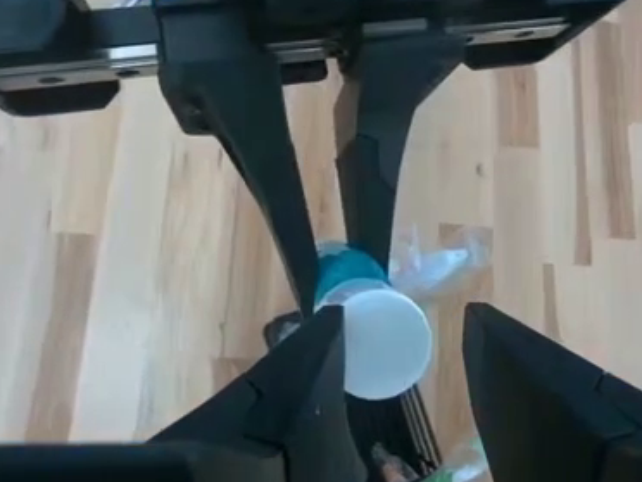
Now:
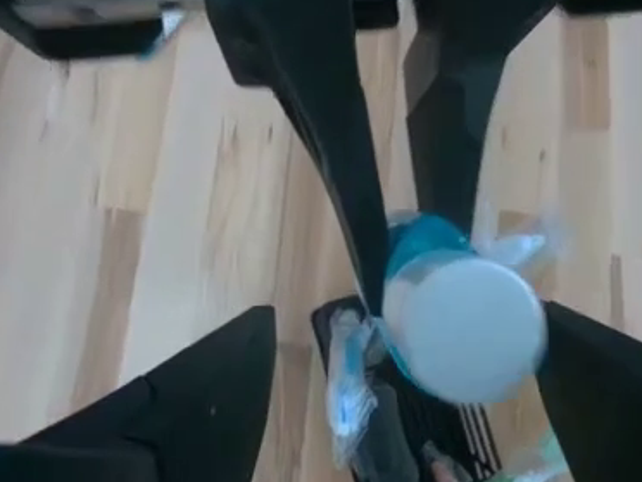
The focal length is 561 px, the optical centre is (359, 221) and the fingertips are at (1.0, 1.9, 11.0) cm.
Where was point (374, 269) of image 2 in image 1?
[308, 292]
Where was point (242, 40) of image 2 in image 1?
[191, 107]
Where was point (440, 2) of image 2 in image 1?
[357, 70]
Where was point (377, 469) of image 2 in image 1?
[332, 471]
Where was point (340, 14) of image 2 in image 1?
[271, 81]
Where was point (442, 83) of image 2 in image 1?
[360, 137]
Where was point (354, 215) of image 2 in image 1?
[292, 245]
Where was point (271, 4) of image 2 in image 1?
[216, 70]
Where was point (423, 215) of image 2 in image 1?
[348, 247]
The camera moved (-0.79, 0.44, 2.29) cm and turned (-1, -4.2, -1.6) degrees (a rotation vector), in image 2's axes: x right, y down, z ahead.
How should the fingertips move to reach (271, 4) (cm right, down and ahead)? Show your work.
In image 1: (216, 70)
Lens distortion: small
Without the rotation = (216, 70) rotated by (1, 4.2, 1.6) degrees = (263, 59)
Disparity in y = 59 - 4 = 55 px
Pixels from centre = 59 - 221 = -162 px
Depth = (focal length * move down - pixels from centre * move ahead) / disparity = (561 * 0.44 - (-162) * 2.29) / 55 = (246.84 - (-370.98)) / 55 = 617.82 / 55 = 11.2 cm
Right of the camera = (x - centre x) * depth / focal length = (271 - 359) * 11.2 / 561 = -1.8 cm
Down from the camera = (y - centre y) * depth / focal length = (4 - 221) * 11.2 / 561 = -4.3 cm
From the fingertips = (right, down, depth) - fingertips = (-1.8, -4.3, 11.2) - (1.0, 1.9, 11.0) = (-2.8, -6.2, 0.2) cm
Is that point where the fingertips would close? no
